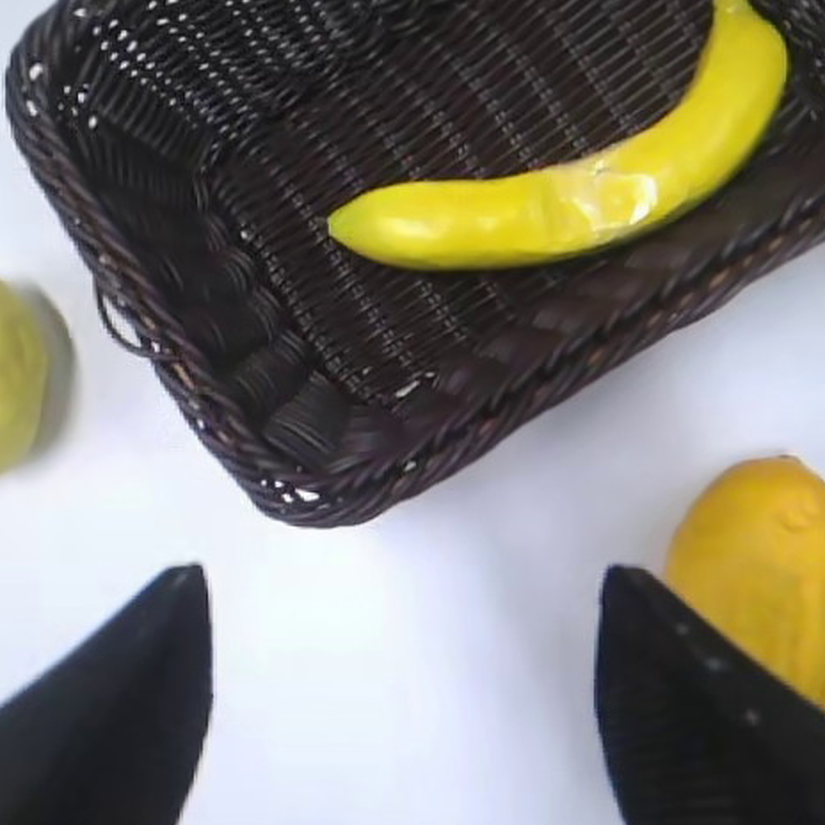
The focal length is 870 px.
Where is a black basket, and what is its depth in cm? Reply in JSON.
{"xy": [223, 333], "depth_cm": 31.1}
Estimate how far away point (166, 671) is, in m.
0.099
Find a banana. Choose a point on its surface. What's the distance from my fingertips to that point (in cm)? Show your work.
Where the fingertips would meet: at (403, 634), depth: about 12.0 cm
Banana: at (580, 185), depth: about 31.6 cm
Ahead = object depth - fingertip depth = 31.6 - 12.0 = 19.6 cm
Right of the fingertips: about 6.8 cm
Down from the fingertips: about -10.9 cm
Total distance = sqrt(ahead^2 + right^2 + down^2) = sqrt(19.6^2 + 6.8^2 + (-10.9)^2) = 23.4 cm
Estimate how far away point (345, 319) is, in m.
0.367
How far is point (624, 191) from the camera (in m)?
0.310
